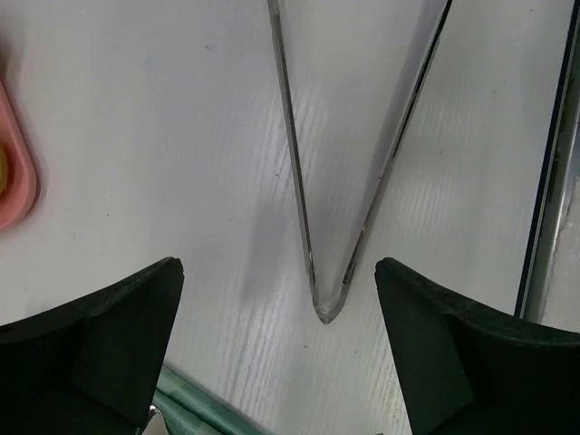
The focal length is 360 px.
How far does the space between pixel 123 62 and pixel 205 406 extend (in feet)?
0.820

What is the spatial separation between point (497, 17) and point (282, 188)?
0.598ft

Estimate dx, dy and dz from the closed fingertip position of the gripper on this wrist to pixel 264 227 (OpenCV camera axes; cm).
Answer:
(-1.3, -1.3, 9.3)

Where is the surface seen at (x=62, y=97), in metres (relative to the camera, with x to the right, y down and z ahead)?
(-0.170, -0.093, 0.259)

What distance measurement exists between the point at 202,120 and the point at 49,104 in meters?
0.119

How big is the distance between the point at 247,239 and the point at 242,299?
4.1 centimetres

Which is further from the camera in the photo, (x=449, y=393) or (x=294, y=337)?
(x=294, y=337)

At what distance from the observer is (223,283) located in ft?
0.799

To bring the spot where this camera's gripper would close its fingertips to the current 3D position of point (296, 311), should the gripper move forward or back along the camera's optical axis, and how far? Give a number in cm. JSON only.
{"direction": "forward", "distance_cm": 8.9}

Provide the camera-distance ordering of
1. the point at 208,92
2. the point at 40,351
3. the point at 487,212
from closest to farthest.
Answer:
the point at 40,351
the point at 487,212
the point at 208,92

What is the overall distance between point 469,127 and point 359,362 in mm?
171

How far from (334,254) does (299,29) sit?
0.157 metres

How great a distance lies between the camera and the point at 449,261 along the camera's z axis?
230mm

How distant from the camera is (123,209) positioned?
0.827 feet

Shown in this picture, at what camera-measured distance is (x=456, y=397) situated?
0.259 ft

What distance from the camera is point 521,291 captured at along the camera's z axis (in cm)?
22.5

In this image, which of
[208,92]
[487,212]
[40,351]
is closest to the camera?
[40,351]

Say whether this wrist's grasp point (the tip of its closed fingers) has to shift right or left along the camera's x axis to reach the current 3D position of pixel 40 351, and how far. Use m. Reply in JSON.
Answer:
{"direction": "left", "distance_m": 0.043}

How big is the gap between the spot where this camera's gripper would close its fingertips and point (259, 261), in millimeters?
94

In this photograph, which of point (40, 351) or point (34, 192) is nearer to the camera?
point (40, 351)

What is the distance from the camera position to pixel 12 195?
25.3 centimetres

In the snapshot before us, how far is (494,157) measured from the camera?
0.229 metres

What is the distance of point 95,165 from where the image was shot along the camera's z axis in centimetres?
25.5

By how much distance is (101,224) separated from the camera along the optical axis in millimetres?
253

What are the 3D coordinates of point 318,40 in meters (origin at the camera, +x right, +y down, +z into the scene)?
(0.018, -0.126, 0.243)

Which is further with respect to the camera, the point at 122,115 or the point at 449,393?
the point at 122,115

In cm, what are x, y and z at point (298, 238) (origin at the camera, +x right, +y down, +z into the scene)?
(0.4, 1.1, 24.0)
